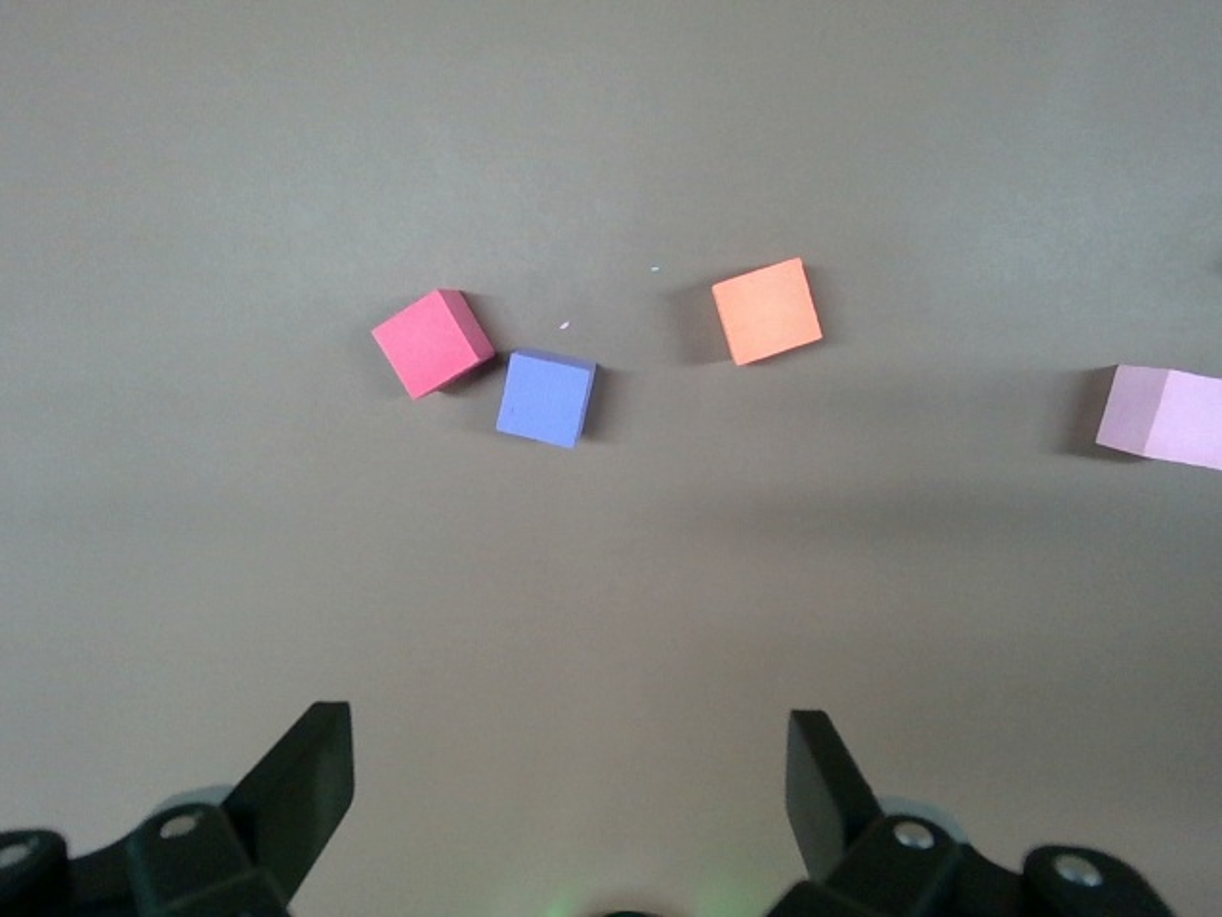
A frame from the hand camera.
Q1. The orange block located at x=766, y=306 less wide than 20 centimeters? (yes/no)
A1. yes

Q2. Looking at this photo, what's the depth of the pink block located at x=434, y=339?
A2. about 54.4 centimeters

